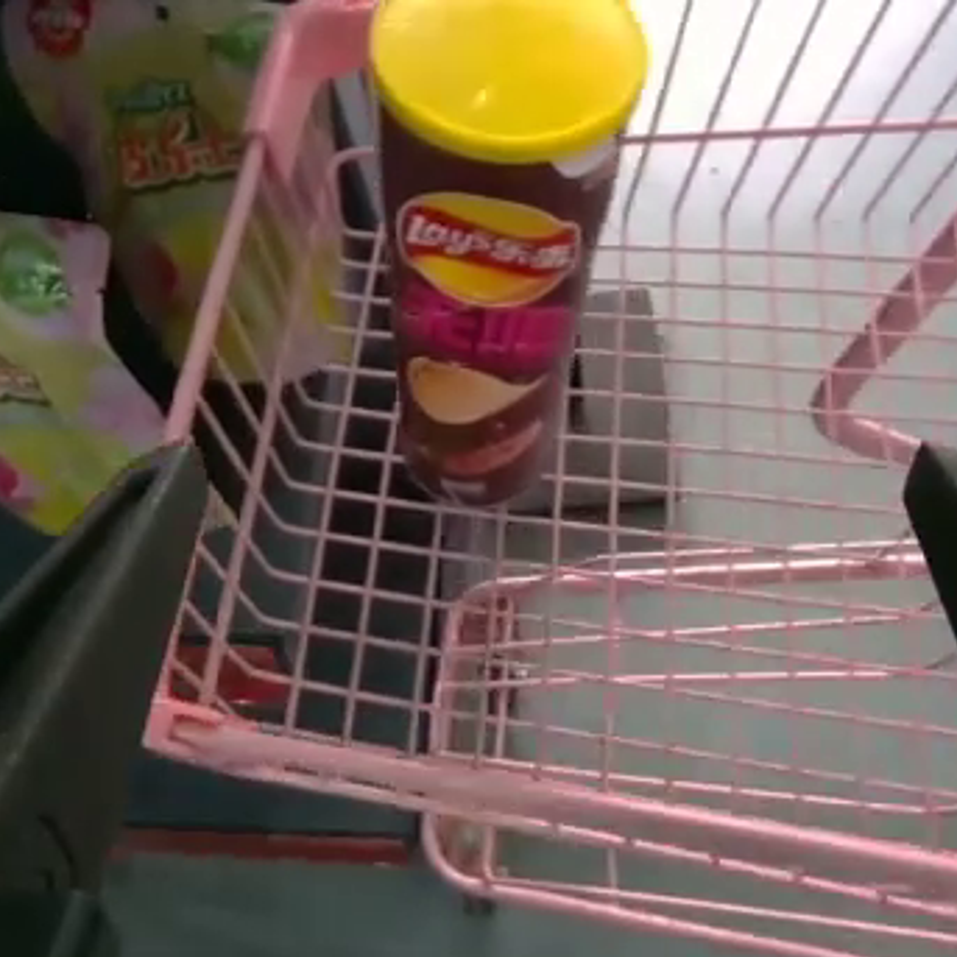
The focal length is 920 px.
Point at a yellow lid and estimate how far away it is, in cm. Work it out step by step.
Location: (506, 73)
Endpoints: (378, 82), (643, 82)
Span in pixels = 643 - 378 = 265 px
Actual span: about 6.4 cm
Distance from the camera = focal length * actual span / span in pixels = 920 * 6.4 / 265 = 22.2 cm
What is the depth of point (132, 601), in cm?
9.6
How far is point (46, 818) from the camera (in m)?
0.077
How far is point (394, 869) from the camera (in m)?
0.907
